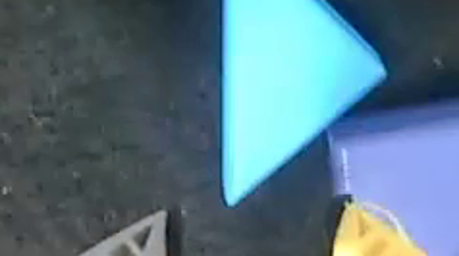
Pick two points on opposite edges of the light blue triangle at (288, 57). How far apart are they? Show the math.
Physical span: about 2.5 cm
Edge pixels: (222, 57), (378, 57)
Span in the image = 378 - 222 = 156 px
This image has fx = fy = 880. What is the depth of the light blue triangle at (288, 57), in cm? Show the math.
Distance = focal length * physical span / span in the image = 880 * 2.5 / 156 = 14.1 cm
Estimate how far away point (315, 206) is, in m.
0.16
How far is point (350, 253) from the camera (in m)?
0.12
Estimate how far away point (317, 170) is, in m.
0.15
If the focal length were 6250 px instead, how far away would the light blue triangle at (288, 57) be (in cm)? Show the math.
Distance = focal length * physical span / span in the image = 6250 * 2.5 / 156 = 100.2 cm
